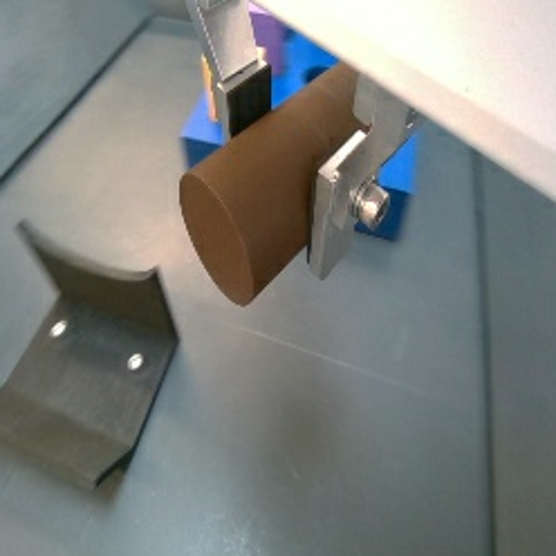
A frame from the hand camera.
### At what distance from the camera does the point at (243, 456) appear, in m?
0.256

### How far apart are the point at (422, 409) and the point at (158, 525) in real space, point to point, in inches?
8.0

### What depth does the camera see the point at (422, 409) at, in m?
0.274

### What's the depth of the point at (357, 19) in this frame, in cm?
7.0

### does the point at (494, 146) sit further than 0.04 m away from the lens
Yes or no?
Yes.

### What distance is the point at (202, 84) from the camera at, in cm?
48.7

